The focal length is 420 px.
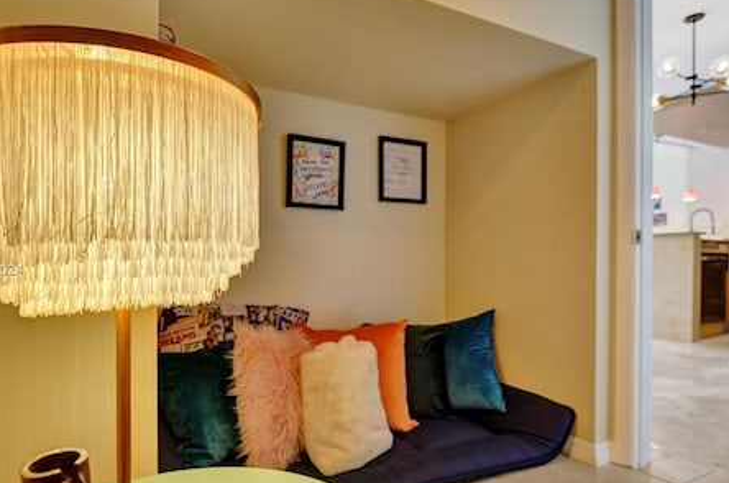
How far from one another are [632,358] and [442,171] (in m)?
1.36

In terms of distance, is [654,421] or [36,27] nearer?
[36,27]

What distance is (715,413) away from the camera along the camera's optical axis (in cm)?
235

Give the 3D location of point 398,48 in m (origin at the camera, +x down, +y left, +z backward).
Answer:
(-0.73, -0.12, -1.67)

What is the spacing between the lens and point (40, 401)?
0.78m

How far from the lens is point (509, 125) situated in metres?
2.16

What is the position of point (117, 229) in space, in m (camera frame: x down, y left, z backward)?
(-0.01, 0.30, -0.48)

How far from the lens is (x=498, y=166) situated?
86.8 inches

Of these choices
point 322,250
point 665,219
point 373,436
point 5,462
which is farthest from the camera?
point 665,219

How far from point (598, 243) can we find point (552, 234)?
0.20m

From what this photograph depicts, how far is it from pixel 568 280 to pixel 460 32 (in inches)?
42.9

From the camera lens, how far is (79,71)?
482mm

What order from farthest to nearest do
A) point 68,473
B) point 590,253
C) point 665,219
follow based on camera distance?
1. point 665,219
2. point 590,253
3. point 68,473

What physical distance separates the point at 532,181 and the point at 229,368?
1577mm

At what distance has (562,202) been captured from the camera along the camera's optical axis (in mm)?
1890

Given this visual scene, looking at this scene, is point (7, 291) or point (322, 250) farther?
point (322, 250)

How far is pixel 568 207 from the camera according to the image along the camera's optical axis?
1.86 metres

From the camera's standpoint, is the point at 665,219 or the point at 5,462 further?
the point at 665,219

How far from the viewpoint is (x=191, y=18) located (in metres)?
1.43

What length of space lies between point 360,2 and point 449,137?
1.29m

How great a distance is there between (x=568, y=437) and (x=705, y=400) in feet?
4.64

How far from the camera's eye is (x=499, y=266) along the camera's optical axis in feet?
7.07

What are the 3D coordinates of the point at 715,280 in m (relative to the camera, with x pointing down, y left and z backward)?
(0.45, -3.84, -4.84)
